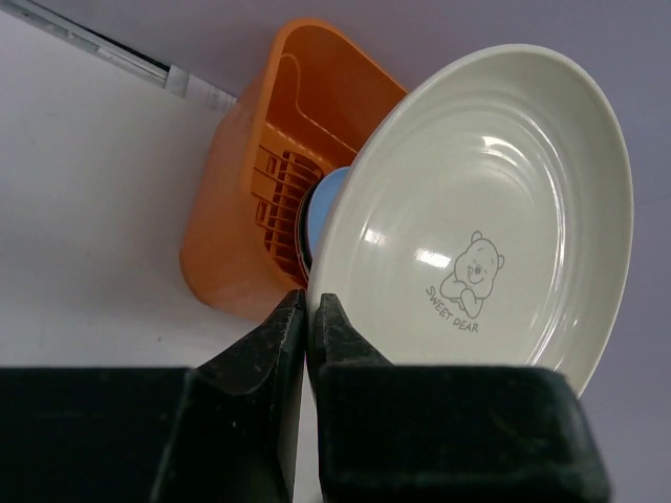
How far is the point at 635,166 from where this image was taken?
0.619 metres

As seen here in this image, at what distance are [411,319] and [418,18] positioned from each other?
0.349 metres

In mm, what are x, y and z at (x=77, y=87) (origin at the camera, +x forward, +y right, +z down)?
(382, -235, -158)

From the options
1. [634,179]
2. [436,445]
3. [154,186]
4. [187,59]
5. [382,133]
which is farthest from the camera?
[634,179]

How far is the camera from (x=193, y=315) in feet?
1.311

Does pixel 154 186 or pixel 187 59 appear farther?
pixel 187 59

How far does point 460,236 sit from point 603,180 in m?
0.095

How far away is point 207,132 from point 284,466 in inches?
17.28

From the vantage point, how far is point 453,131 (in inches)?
6.66

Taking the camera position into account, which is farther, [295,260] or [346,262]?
[295,260]

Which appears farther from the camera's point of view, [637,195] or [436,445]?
[637,195]

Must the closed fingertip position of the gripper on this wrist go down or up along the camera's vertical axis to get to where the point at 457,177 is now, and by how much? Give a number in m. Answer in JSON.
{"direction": "up", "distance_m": 0.050}

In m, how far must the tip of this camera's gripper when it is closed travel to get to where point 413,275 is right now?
0.048

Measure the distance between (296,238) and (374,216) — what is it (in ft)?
0.977

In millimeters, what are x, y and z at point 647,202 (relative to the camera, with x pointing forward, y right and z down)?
(711, 559, -92)

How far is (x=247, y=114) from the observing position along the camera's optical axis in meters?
0.314

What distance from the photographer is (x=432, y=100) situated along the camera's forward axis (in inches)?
6.18

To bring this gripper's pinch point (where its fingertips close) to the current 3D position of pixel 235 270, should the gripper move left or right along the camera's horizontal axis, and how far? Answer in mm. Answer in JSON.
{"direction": "left", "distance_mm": 65}

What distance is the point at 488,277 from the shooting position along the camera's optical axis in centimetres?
19.0

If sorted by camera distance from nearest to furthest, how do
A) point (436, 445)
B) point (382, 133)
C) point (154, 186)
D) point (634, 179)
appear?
point (436, 445) < point (382, 133) < point (154, 186) < point (634, 179)

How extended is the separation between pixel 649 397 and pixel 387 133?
2.440 feet

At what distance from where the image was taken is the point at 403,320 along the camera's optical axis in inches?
6.76

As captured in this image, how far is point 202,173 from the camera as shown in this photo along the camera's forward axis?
1.345ft

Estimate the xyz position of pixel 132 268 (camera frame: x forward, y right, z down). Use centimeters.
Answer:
(37.3, -17.8, 1.2)

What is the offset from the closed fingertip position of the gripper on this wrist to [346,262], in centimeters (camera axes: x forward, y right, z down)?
(0.8, 1.3, -1.4)

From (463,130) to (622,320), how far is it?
708mm

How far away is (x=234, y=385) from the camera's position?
0.228ft
